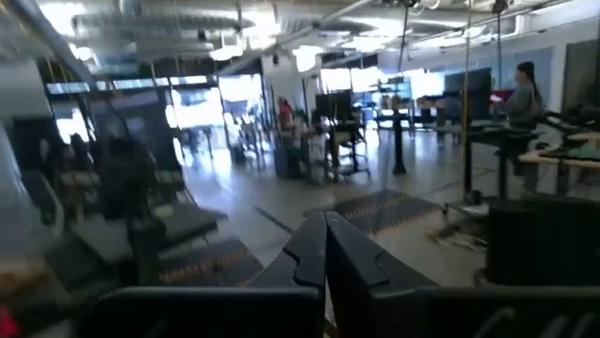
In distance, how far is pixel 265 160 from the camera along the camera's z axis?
5.11m

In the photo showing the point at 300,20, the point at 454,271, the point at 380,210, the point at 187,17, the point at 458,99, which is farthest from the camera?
the point at 300,20

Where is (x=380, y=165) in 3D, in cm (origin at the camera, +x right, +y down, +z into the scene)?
(131.8, -8.2, 488.3)

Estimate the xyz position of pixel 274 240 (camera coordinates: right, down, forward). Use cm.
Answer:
(-22.8, 67.2, 293.0)

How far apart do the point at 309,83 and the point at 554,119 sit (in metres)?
3.37

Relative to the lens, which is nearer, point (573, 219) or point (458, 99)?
point (573, 219)

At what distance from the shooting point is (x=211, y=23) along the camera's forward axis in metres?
4.09

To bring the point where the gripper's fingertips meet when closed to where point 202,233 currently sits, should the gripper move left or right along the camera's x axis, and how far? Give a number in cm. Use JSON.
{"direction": "left", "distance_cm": 39.1}

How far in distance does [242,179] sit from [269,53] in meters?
2.09

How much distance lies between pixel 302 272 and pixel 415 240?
9.325ft

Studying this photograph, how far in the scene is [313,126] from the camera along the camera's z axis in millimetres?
4811

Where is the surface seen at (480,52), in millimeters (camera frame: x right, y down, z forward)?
(2841, -1844, 4691)

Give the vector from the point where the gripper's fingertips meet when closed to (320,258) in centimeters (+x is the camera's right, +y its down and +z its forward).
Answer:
(-0.5, 0.2, -3.8)

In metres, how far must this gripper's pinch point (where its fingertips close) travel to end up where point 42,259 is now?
1.43

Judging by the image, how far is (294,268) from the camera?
0.07 meters

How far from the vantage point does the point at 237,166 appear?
531.1cm

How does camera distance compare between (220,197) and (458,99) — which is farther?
(220,197)

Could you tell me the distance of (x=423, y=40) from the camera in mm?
4923

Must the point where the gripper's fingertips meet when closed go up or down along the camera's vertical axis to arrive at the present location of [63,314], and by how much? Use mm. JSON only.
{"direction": "down", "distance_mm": 392}

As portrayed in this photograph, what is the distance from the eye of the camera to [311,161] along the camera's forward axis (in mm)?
4834

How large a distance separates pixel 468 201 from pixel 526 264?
4.021ft

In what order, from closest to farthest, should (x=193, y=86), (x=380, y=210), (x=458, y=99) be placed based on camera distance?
(x=458, y=99) < (x=380, y=210) < (x=193, y=86)

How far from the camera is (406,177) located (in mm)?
4271

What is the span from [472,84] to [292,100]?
115.07 inches

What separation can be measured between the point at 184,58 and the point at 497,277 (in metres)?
4.56

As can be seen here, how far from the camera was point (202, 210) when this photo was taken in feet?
4.55

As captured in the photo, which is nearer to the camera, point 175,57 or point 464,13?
point 175,57
